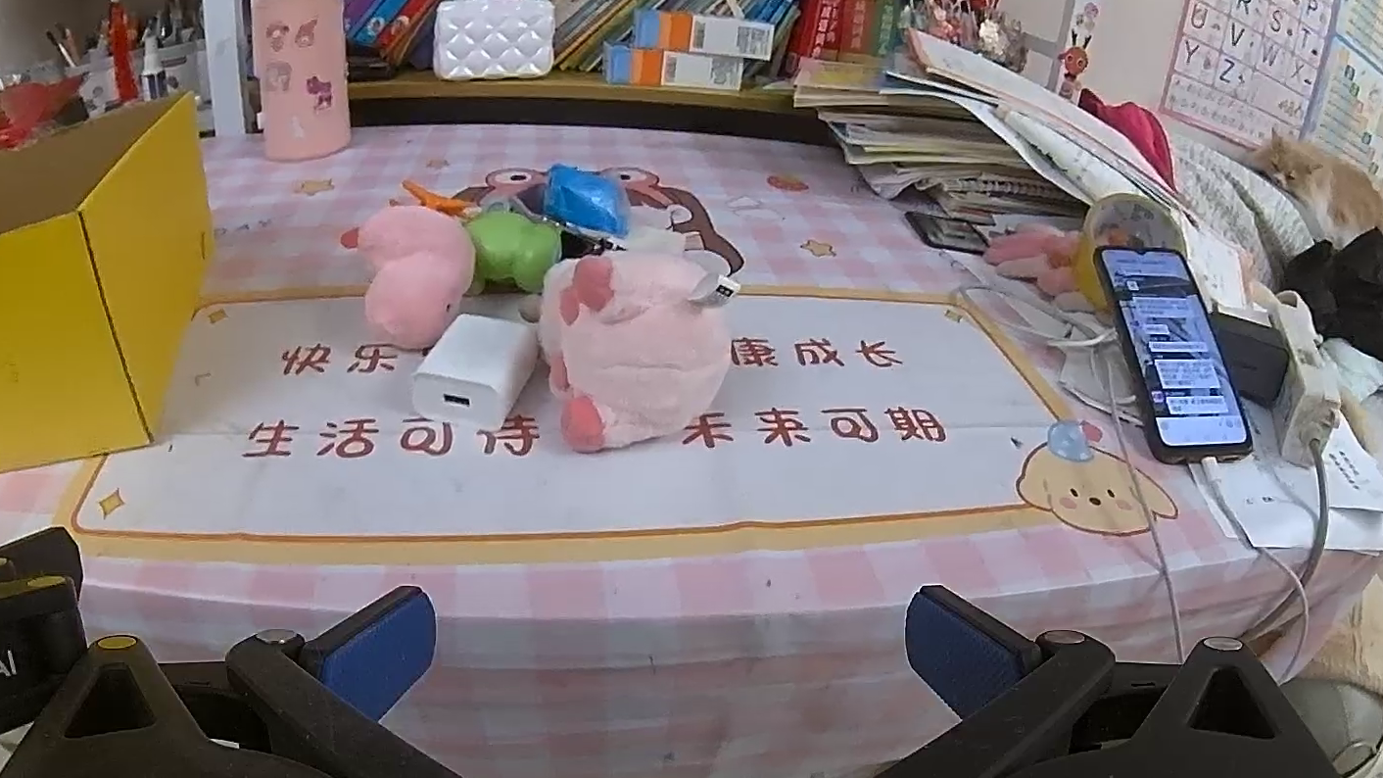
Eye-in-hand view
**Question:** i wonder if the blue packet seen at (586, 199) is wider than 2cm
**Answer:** Yes.

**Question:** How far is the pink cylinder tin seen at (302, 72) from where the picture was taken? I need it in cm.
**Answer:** Approx. 54.0cm.

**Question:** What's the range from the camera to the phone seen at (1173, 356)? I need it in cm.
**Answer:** Approx. 37.9cm.

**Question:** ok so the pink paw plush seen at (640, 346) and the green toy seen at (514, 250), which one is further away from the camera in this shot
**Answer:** The green toy.

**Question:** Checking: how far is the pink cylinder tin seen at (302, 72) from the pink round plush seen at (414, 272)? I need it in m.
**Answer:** Approx. 0.364m.

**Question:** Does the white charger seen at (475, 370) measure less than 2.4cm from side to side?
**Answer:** No.

